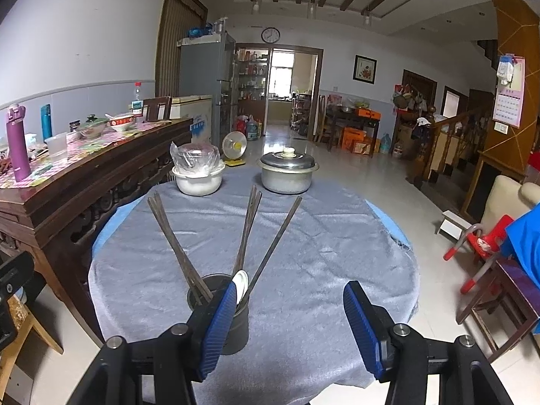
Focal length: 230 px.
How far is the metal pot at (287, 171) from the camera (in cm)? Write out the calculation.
Real size ~ 20.0 cm
Edge pixels: (261, 177), (317, 164)
Apparent size = sqrt((317 - 261)**2 + (177 - 164)**2) = 57 px
Distance = focal length * real size / apparent size = 230 * 20.0 / 57 = 80.7 cm
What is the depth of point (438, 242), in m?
1.797
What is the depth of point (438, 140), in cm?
270.3
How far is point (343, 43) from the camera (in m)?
3.725
